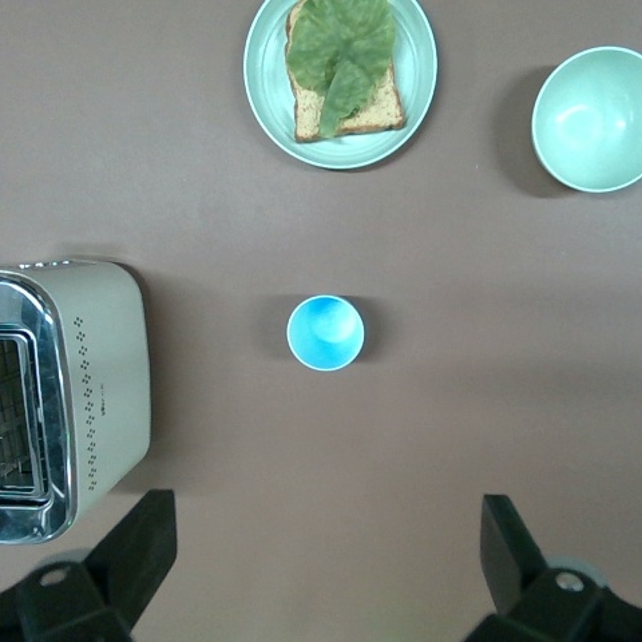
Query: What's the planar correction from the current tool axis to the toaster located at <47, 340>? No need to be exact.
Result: 25 cm left, 3 cm up
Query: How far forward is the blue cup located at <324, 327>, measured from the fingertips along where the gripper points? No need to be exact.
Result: 43 cm
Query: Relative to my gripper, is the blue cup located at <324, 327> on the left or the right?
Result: left
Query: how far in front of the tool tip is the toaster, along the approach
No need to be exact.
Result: 27 cm
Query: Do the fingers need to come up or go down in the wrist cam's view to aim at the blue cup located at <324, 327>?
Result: up
